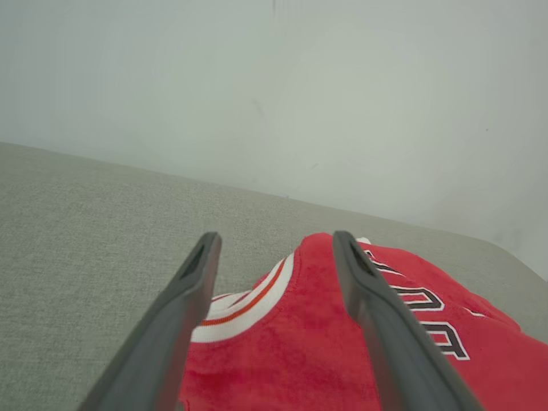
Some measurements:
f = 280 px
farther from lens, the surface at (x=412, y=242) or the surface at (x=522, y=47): The surface at (x=522, y=47)
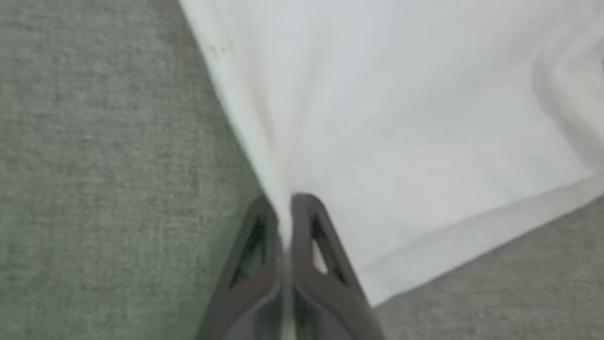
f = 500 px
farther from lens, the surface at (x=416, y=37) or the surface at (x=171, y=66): The surface at (x=416, y=37)
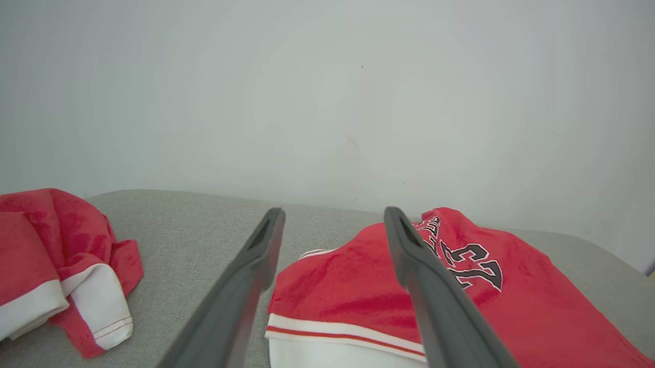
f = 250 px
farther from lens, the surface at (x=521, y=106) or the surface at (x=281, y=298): The surface at (x=521, y=106)
